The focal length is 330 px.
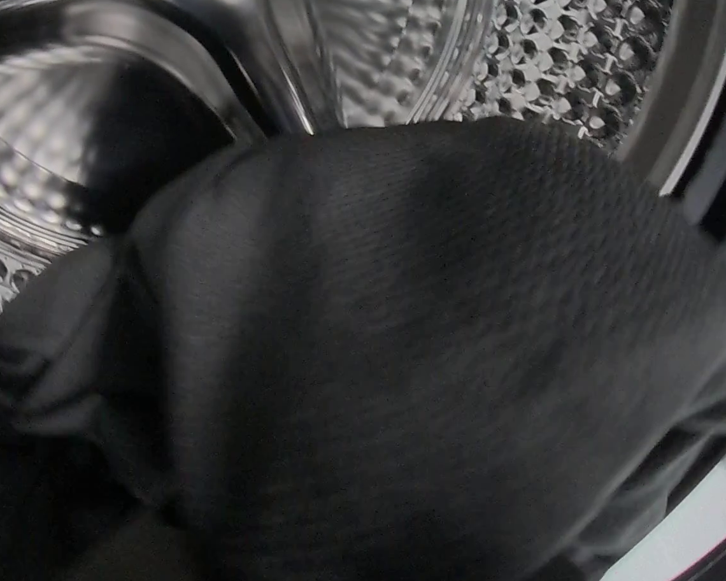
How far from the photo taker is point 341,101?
23.9cm

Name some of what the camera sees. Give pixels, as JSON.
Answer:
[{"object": "bunched cloth", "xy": [427, 350]}]

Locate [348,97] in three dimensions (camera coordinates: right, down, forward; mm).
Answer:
(-10, -157, 242)

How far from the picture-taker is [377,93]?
0.261 meters

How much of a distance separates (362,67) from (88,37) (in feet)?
0.654

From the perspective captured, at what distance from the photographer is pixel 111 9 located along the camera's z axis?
10.7 cm

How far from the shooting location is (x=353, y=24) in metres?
0.194

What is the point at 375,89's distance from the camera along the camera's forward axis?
25.6cm

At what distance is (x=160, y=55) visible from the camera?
0.138 m

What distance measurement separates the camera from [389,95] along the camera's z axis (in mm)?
265

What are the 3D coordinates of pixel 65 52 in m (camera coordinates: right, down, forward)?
(-0.170, -0.132, 0.112)

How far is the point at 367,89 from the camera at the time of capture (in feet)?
0.823
